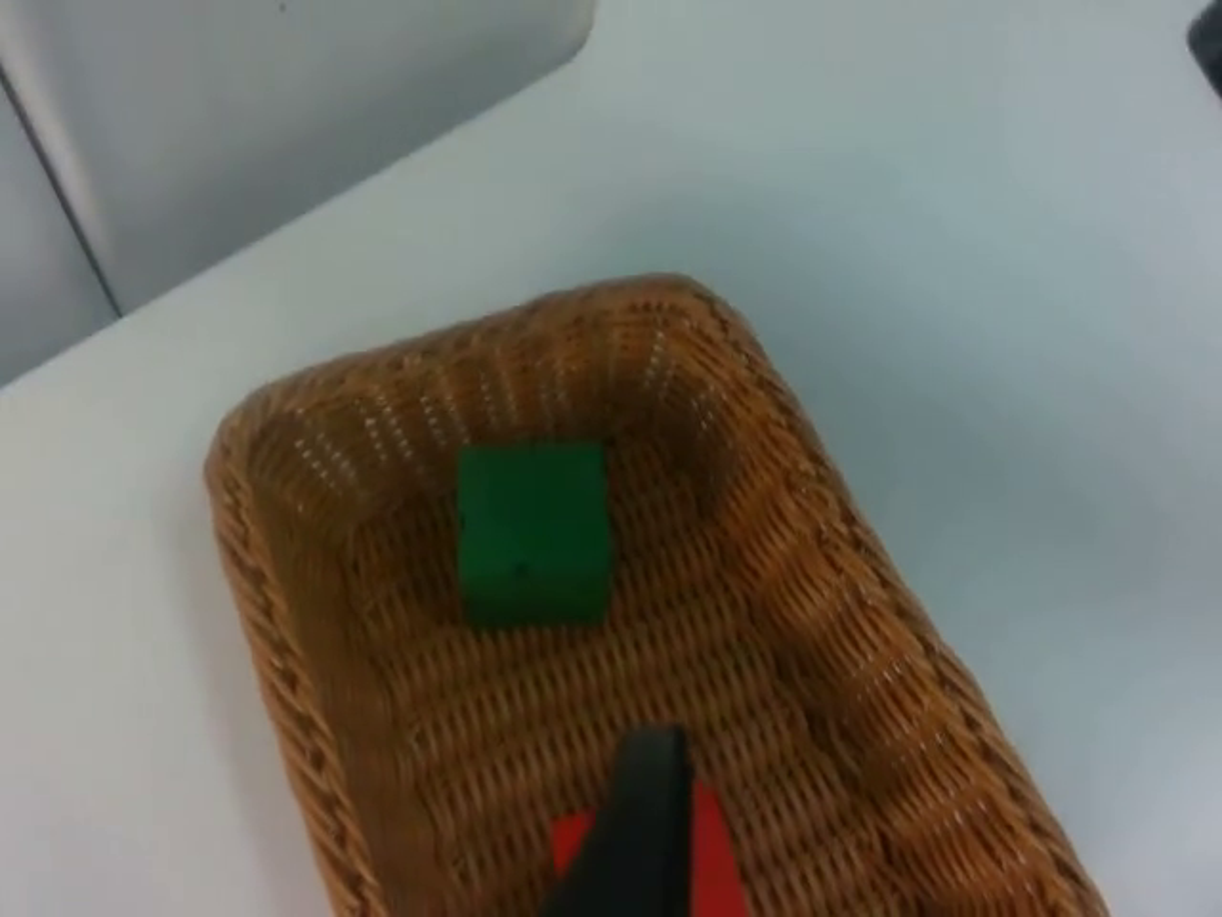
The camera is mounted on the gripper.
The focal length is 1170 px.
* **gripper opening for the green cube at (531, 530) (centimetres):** 5.0
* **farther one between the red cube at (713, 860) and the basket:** basket
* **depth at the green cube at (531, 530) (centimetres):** 38.2
